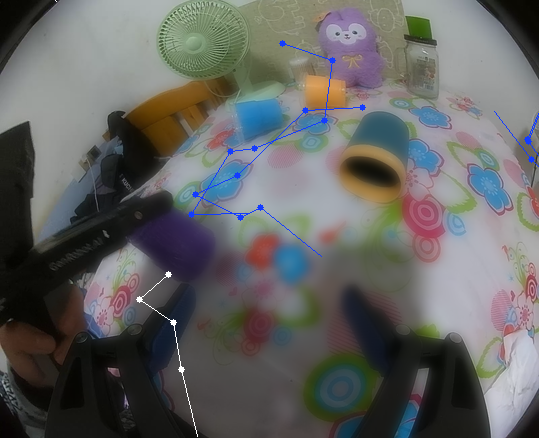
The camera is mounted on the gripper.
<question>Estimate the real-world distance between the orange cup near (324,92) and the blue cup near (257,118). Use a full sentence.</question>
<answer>The distance of the orange cup near (324,92) from the blue cup near (257,118) is about 0.128 m.</answer>
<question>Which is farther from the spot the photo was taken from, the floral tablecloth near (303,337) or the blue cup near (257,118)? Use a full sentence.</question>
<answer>Of the floral tablecloth near (303,337) and the blue cup near (257,118), the one farther from the camera is the blue cup.</answer>
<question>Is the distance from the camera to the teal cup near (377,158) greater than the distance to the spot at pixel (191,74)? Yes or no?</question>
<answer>no</answer>
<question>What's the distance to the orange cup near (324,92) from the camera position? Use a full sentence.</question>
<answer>The distance between the lens and the orange cup near (324,92) is 0.286 m.</answer>
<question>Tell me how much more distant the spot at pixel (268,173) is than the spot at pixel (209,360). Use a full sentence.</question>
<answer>The depth of the spot at pixel (268,173) minus the depth of the spot at pixel (209,360) comes out to 0.113 m.</answer>
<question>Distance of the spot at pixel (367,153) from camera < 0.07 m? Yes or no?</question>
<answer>no</answer>
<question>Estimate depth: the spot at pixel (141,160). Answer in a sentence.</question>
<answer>The camera's distance to the spot at pixel (141,160) comes out to 0.805 m.</answer>
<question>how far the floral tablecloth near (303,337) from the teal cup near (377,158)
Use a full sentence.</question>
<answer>The vector from the floral tablecloth near (303,337) to the teal cup near (377,158) has a length of 0.155 m.</answer>
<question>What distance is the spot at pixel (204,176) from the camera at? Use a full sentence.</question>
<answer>The spot at pixel (204,176) lies at roughly 0.318 m from the camera.</answer>
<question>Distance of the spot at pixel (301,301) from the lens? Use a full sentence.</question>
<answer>Seen from the camera, the spot at pixel (301,301) lies at a depth of 0.160 m.</answer>
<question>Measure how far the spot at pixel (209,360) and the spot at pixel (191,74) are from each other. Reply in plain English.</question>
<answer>Straight-line distance, the spot at pixel (209,360) to the spot at pixel (191,74): 0.533 m.</answer>
